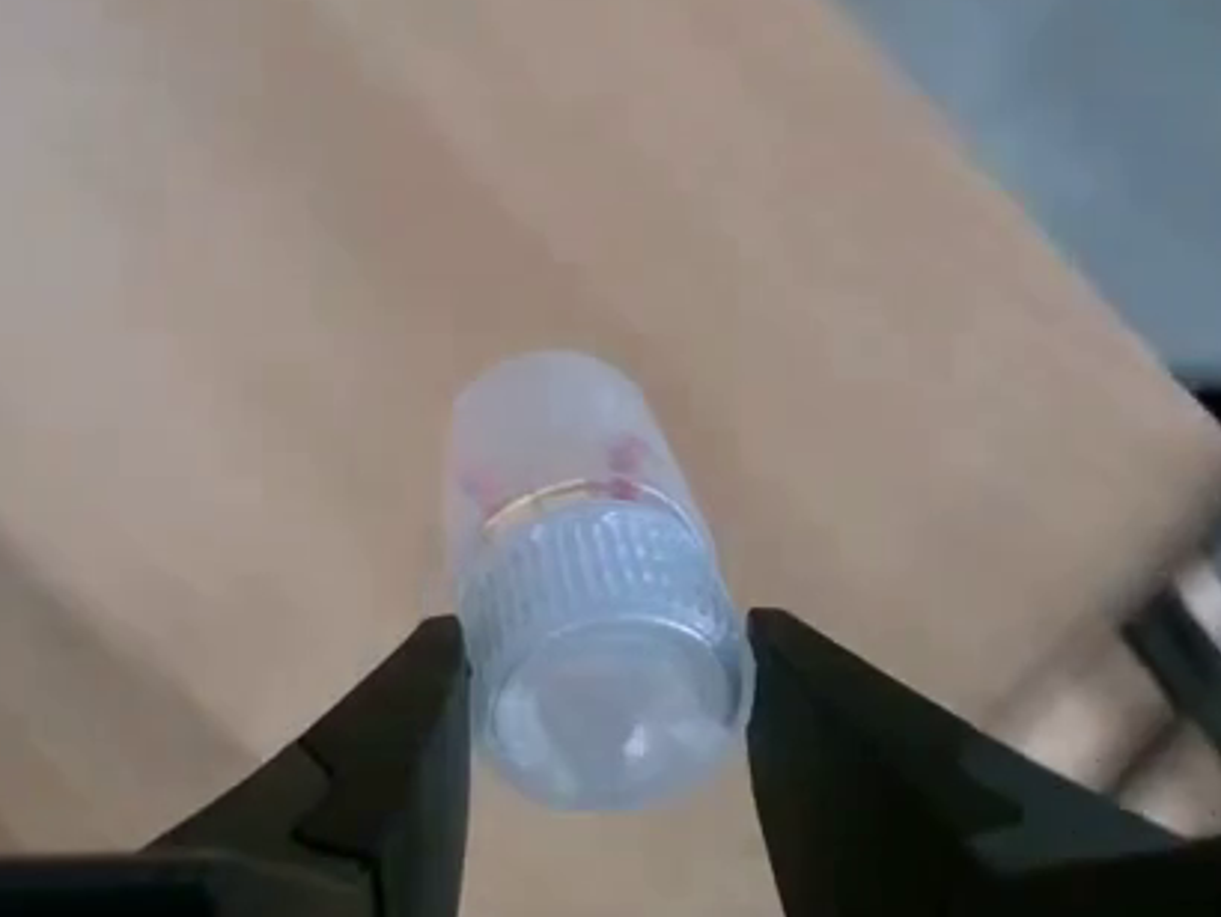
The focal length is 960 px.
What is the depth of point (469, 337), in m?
0.188
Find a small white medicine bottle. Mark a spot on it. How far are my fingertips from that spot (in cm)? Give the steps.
Where the fingertips would meet: pixel (609, 649), depth ≈ 10.9 cm
Small white medicine bottle: pixel (567, 519), depth ≈ 10.5 cm
Ahead = object depth - fingertip depth = 10.5 - 10.9 = -0.4 cm
Right of the fingertips ≈ -0.5 cm
Down from the fingertips ≈ -1.5 cm
Distance = sqrt(ahead^2 + right^2 + down^2) = sqrt((-0.4)^2 + (-0.5)^2 + (-1.5)^2) = 1.6 cm
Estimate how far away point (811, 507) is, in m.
0.203
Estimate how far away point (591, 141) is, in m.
0.186
